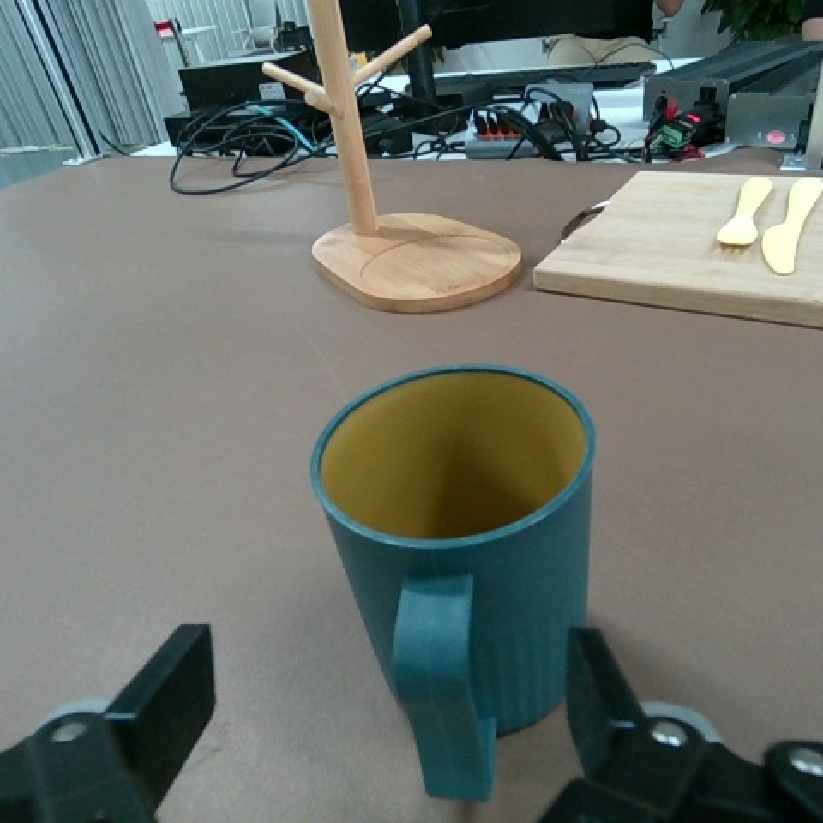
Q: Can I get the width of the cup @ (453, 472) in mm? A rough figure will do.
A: 73
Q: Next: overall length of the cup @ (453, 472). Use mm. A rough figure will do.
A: 121
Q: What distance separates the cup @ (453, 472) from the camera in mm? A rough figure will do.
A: 252
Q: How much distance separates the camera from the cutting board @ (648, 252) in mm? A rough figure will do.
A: 476
